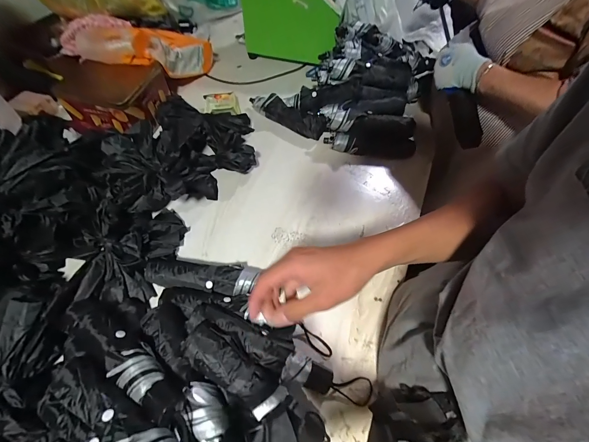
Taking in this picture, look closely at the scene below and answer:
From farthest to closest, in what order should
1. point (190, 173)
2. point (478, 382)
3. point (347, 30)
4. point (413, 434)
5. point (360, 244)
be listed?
1. point (347, 30)
2. point (190, 173)
3. point (413, 434)
4. point (360, 244)
5. point (478, 382)

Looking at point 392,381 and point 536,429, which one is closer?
point 536,429

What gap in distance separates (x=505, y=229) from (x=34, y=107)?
100.7cm

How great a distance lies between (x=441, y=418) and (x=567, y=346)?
185 millimetres

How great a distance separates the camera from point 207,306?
0.462 m

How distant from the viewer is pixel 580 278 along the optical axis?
0.602 feet

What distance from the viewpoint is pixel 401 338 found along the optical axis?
1.302 ft

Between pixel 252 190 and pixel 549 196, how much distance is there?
533mm

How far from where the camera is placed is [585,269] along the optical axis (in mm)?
182

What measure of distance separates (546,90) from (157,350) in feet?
2.539

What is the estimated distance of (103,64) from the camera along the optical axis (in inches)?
26.64

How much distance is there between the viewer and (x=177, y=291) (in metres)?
0.502

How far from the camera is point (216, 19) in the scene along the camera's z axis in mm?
1019

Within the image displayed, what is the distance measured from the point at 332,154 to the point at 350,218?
0.639 feet

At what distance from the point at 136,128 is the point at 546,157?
2.125ft

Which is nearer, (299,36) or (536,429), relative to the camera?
(536,429)

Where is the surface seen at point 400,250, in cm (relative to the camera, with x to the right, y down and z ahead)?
(12.5, 3.4, 33.8)

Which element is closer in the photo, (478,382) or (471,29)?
(478,382)

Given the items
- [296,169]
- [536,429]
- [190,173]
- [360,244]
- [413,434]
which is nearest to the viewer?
[536,429]

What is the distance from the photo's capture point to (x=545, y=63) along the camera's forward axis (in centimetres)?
55.0

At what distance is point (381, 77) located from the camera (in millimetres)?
743

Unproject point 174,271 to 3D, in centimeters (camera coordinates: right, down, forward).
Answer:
(-21.7, 9.1, 51.7)

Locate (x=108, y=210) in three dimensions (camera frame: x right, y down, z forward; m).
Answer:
(-0.322, -0.019, 0.496)
